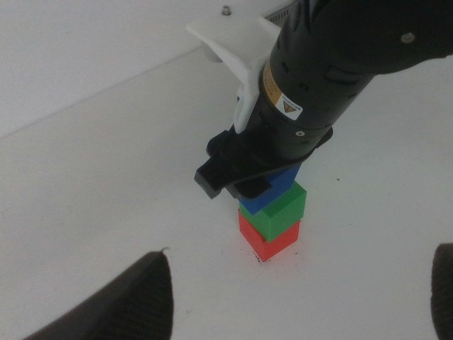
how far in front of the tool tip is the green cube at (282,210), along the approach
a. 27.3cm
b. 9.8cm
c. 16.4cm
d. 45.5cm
a. 27.3cm
